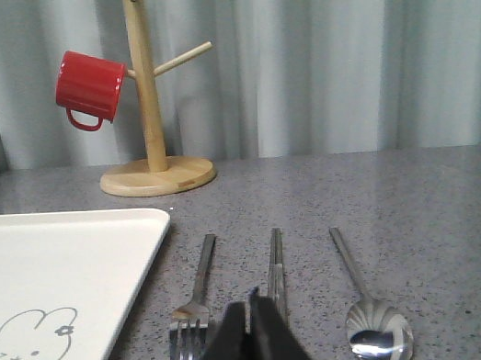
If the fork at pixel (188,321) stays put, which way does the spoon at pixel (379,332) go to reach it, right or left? left
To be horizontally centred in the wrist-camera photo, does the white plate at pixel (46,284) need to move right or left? right
